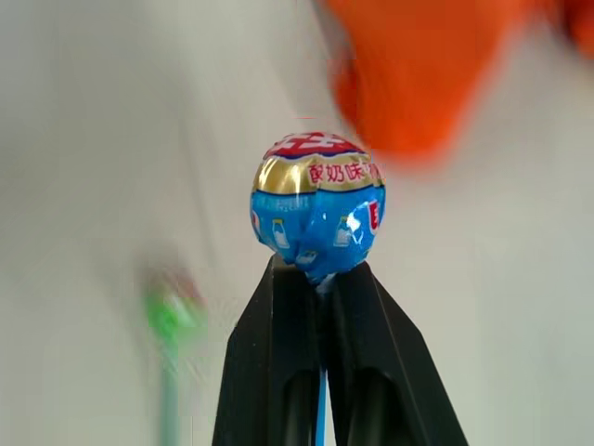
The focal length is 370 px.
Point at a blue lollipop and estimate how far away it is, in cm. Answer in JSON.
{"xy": [318, 205], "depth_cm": 6.7}
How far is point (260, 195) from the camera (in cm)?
7.3
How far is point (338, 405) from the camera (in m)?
0.067
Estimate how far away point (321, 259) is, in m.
0.071
